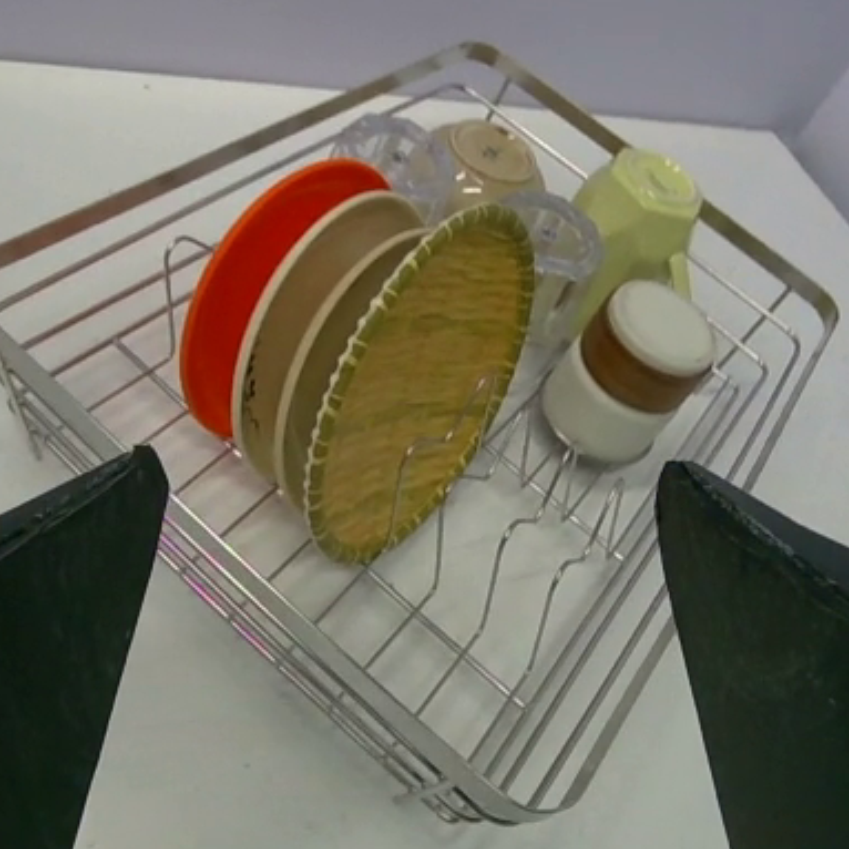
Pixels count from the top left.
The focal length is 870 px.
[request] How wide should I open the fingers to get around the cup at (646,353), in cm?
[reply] Looks like 6.5 cm.
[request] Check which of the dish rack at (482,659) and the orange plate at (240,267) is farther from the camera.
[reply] the dish rack
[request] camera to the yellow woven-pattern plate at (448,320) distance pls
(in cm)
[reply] 40.9 cm or so.
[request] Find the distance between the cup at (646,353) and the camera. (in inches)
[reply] Estimated at 17.7 in.
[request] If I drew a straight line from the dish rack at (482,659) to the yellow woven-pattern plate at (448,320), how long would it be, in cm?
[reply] I get 17.0 cm.
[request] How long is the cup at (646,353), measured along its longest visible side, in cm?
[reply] About 10.6 cm.
